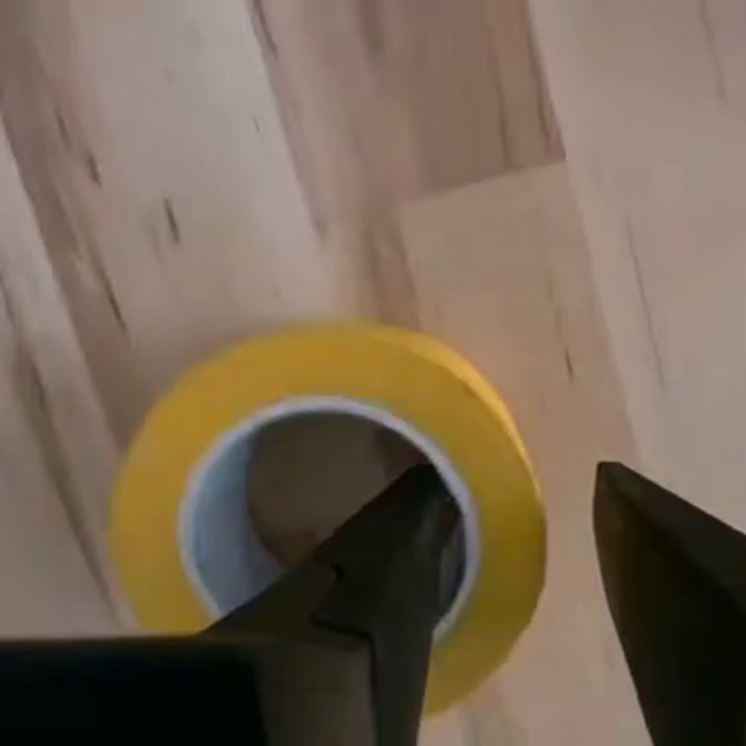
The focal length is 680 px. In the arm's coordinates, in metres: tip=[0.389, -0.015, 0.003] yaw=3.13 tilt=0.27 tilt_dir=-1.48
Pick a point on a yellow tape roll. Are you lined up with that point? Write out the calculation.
Yellow tape roll: pixel (181, 448)
Where the gripper would land: (524, 489)
Error right in the picture ~ -0.048 m
Error up in the picture ~ 0.008 m
Picture right, in the arm's axes = (cos(yaw), sin(yaw)) = (cos(3.13), sin(3.13)) = (-1.000, 0.012)
Picture up, in the arm's axes = (-sin(yaw), cos(yaw)) = (-0.012, -1.000)
Move = error right * picture right + error up * picture up = -0.048 * (-1.000, 0.012) + 0.008 * (-0.012, -1.000) = (0.048, -0.009) m
New position = tip + move = (0.389, -0.015) + (0.048, -0.009) = (0.437, -0.024) m
Distance to move = sqrt(0.048**2 + (-0.009)**2) = 0.049 m
Lined up (within 0.02 m)? 0.049 >= 0.02, so no
